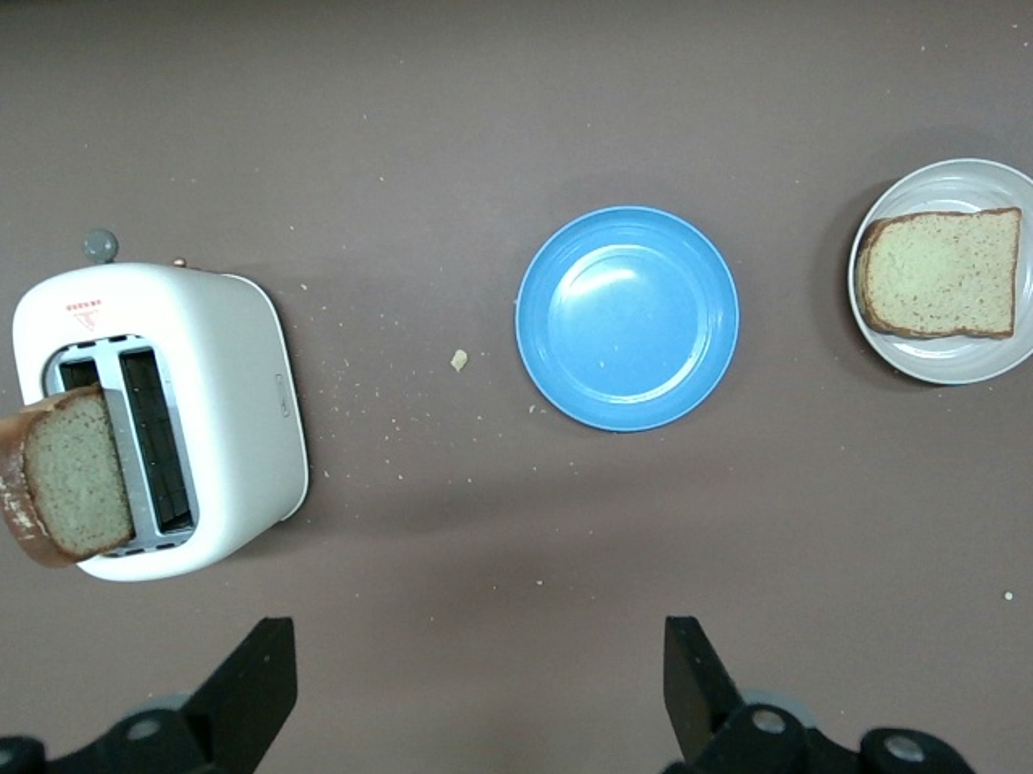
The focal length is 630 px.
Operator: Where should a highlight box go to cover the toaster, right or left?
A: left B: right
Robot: A
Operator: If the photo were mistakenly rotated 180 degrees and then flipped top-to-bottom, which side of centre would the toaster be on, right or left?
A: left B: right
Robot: B
